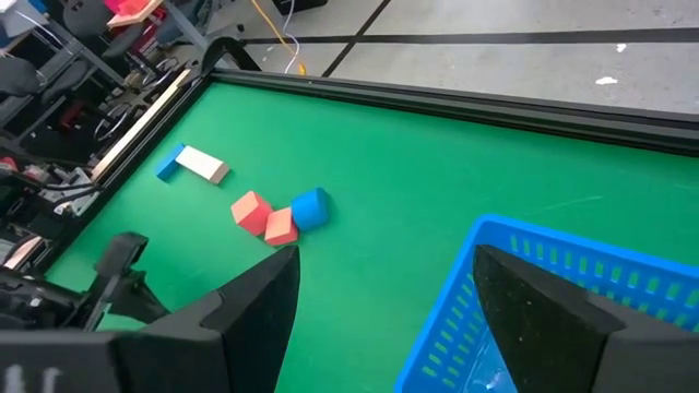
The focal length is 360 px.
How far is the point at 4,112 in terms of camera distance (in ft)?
9.647

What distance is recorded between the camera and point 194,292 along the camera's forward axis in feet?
1.221

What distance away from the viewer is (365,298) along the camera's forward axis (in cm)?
27.3

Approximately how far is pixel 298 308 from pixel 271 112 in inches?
11.96

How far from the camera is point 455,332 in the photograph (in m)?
0.201

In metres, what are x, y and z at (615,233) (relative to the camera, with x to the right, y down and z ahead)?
(0.164, 0.021, 0.216)

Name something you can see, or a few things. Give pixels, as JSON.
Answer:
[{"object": "blue mesh tray", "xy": [450, 336]}]

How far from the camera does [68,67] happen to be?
3184 millimetres

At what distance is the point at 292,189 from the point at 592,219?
0.903 feet

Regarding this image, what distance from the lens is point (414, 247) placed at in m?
0.277

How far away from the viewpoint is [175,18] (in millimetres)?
2455

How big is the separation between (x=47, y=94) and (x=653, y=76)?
4219 millimetres

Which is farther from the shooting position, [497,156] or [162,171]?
[162,171]

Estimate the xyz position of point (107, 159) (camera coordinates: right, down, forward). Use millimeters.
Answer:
(-463, -75, 663)

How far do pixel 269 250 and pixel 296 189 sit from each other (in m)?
0.073

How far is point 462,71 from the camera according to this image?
5.225 ft

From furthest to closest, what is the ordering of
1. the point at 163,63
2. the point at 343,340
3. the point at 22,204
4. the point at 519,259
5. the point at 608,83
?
the point at 163,63 > the point at 608,83 > the point at 22,204 > the point at 343,340 > the point at 519,259

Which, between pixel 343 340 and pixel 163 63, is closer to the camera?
pixel 343 340
